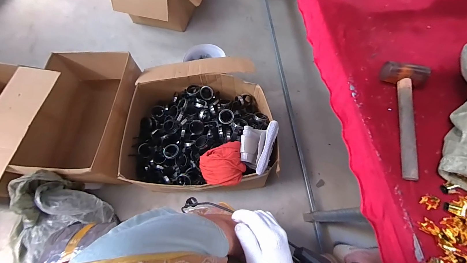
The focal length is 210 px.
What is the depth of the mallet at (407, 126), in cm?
51.8
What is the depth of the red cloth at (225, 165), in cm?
84.2
